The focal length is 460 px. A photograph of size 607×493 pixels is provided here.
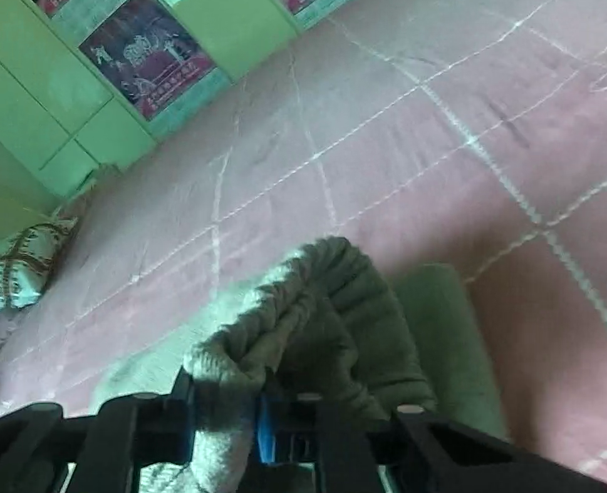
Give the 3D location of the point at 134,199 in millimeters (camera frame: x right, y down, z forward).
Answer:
(-380, -109, 1013)

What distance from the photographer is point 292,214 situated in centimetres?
50.1

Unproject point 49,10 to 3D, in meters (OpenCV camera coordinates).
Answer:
(-1.024, -1.023, 1.576)

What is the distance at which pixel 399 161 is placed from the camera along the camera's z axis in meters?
0.44

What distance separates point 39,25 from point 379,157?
1847mm

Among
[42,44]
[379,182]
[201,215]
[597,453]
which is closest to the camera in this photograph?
[597,453]

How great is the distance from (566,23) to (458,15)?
0.23 meters

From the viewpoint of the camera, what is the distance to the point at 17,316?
947mm

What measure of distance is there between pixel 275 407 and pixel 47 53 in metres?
2.10

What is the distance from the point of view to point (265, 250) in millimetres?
484

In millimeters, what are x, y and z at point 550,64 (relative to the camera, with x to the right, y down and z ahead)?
(247, -176, 386)

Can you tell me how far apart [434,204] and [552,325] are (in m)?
0.17

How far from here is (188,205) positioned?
725mm

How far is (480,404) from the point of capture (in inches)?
7.15

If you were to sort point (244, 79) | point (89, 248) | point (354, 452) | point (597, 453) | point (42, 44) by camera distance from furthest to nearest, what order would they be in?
point (42, 44) → point (244, 79) → point (89, 248) → point (597, 453) → point (354, 452)

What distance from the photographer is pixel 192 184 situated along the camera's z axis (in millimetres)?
796

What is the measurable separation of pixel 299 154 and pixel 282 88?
0.36m

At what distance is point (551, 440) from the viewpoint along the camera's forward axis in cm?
17.6

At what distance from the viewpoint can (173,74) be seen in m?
1.81

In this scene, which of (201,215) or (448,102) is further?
(201,215)

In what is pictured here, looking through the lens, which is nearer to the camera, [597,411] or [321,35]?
[597,411]

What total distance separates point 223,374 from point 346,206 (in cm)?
34.0
